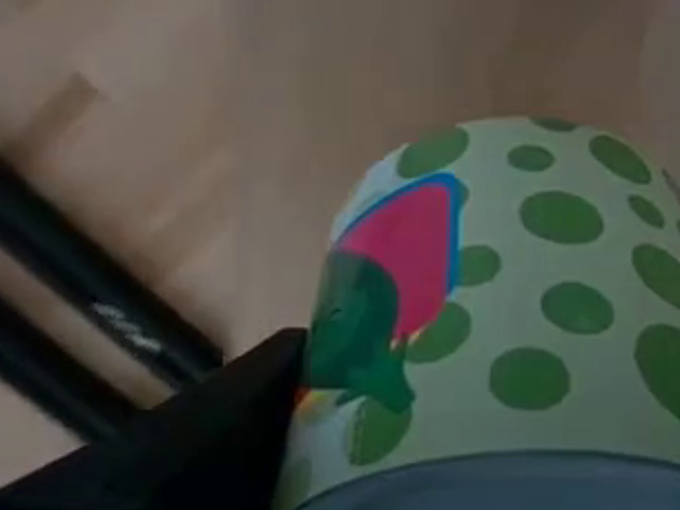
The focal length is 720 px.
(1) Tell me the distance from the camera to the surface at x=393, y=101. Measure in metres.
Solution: 0.141 metres
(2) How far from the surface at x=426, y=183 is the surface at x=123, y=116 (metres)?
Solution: 0.229 metres
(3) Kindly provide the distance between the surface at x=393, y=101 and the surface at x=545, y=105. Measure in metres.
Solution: 0.030 metres
